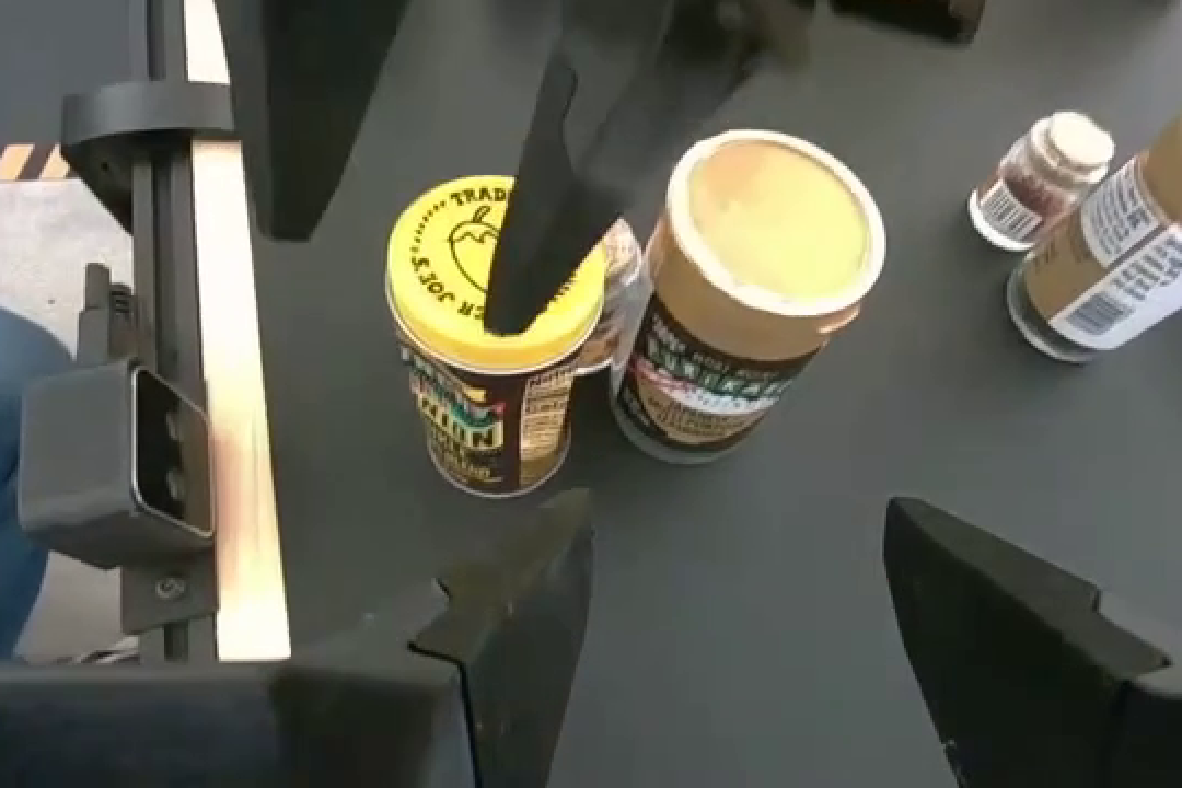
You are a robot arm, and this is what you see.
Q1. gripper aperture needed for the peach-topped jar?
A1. To fit around the peach-topped jar, the fingers should spread 5.2 cm.

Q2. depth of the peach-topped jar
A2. In camera coordinates, the peach-topped jar has a depth of 16.9 cm.

